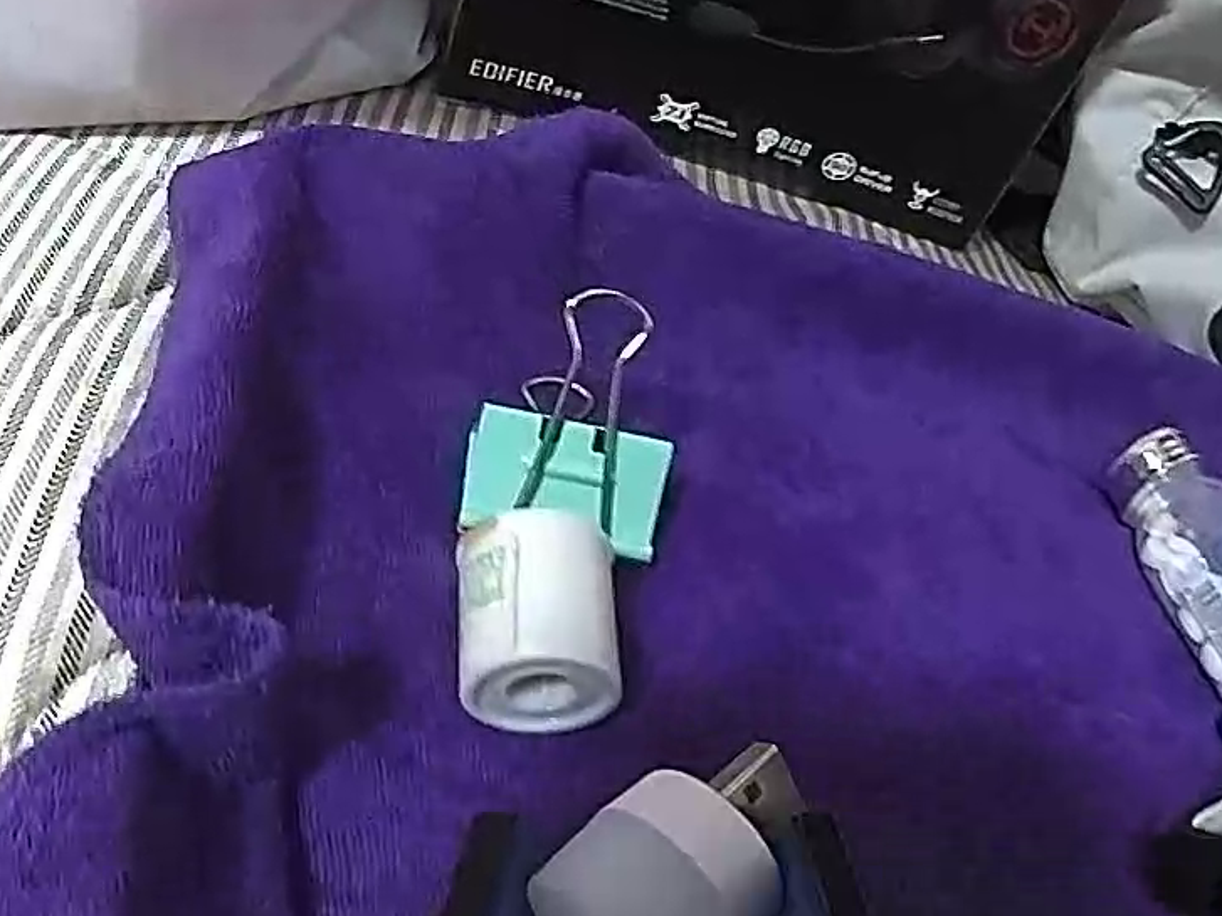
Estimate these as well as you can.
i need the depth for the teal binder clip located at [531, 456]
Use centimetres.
20.9 centimetres
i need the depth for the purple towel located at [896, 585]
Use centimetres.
24.6 centimetres
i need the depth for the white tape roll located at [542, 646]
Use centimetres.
17.2 centimetres
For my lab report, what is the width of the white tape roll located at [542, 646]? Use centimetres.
2.7 centimetres
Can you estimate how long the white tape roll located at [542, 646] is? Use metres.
0.041 metres
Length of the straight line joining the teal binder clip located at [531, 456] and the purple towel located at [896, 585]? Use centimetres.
9.5 centimetres
